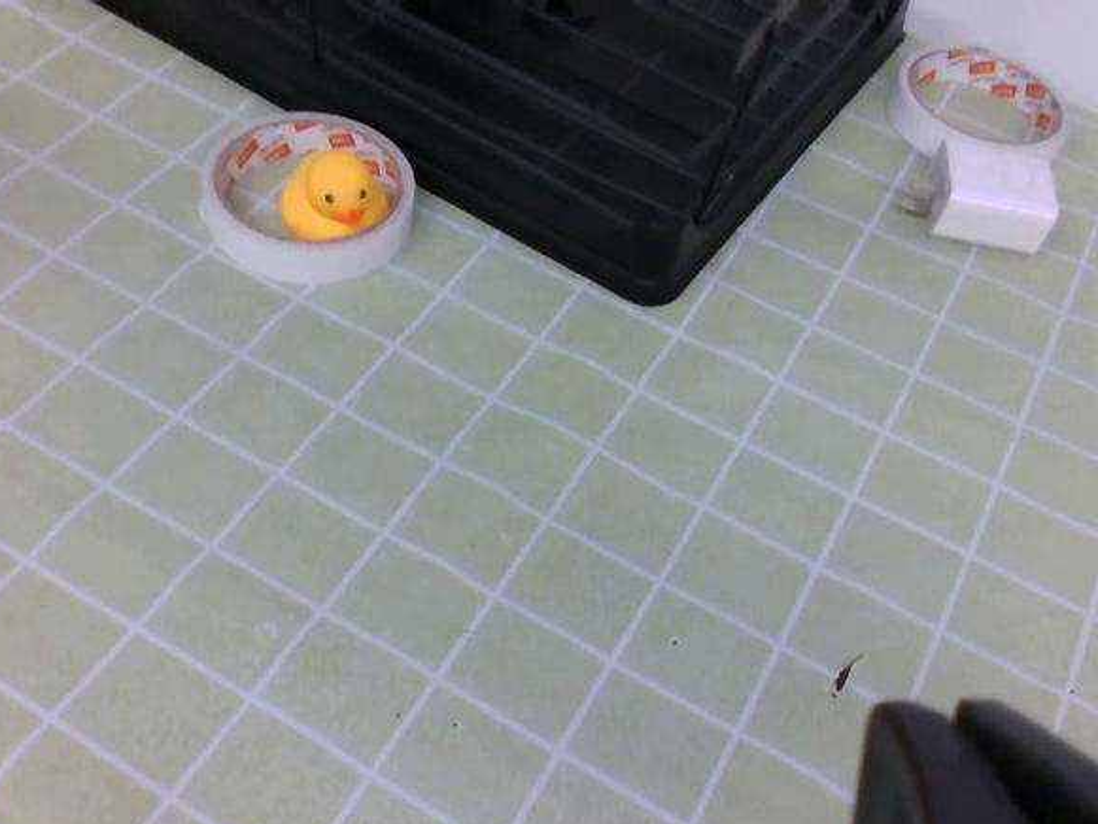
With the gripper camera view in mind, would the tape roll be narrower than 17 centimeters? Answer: yes
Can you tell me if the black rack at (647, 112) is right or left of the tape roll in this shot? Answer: right
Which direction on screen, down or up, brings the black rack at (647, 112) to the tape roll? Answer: down
